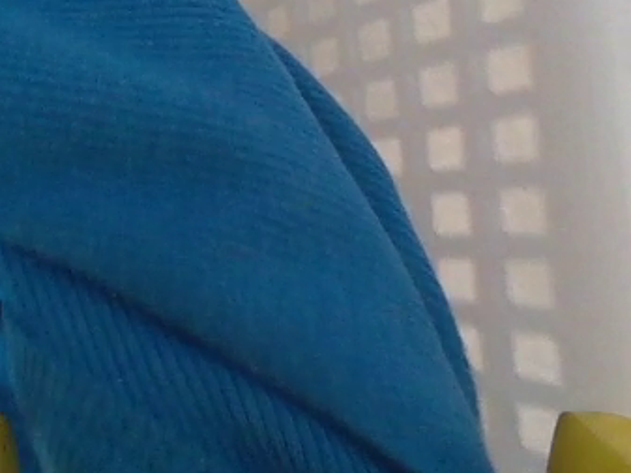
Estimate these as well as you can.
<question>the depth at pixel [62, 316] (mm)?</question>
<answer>~86 millimetres.</answer>
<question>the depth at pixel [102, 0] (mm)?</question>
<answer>~92 millimetres.</answer>
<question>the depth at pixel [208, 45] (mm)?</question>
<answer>~93 millimetres.</answer>
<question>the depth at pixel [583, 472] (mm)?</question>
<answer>~89 millimetres.</answer>
